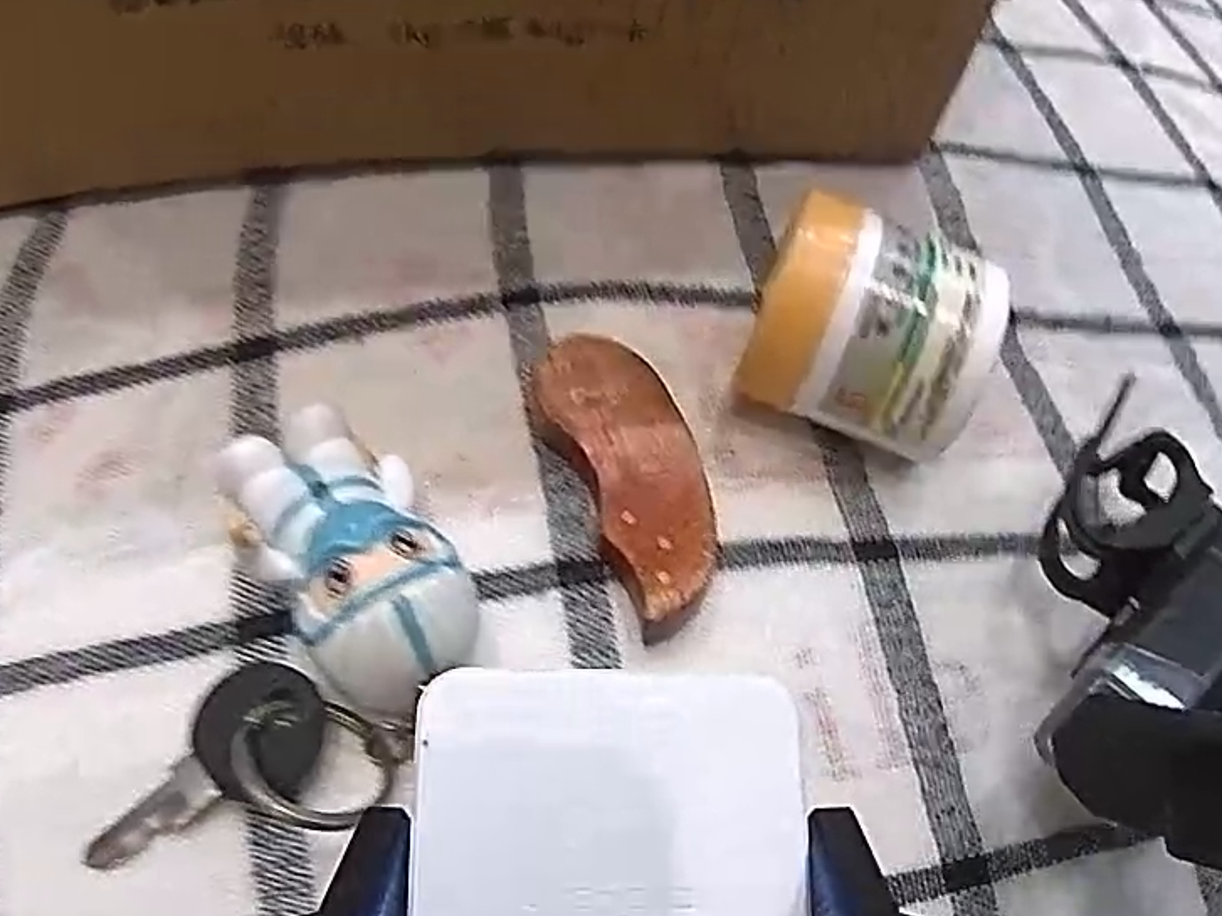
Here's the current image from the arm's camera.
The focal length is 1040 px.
If the figurine keychain were moved halfway toward the yellow-lidded jar, would it then be left of the yellow-lidded jar in the camera's view?
Options: yes | no
=> yes
A laser rangefinder at the camera fires one pulse that strikes both the white plug-in charger and the wooden comb. Does the reflection off the white plug-in charger come back earlier?
Options: no | yes
=> yes
Counting sideways only, which of the yellow-lidded jar or the wooden comb sits farther from the left side of the frame?
Options: the wooden comb | the yellow-lidded jar
=> the yellow-lidded jar
Does the figurine keychain lie within pixel columns 0 to width / 2?
Options: no | yes
=> yes
In a camera coordinate system whose z axis points into the scene, would the white plug-in charger sit at a higher z than the yellow-lidded jar?
Options: yes | no
=> no
If the photo is rotated 90 degrees clockwise, which ends up farther right: the wooden comb or the yellow-lidded jar?
Options: the wooden comb | the yellow-lidded jar
=> the yellow-lidded jar
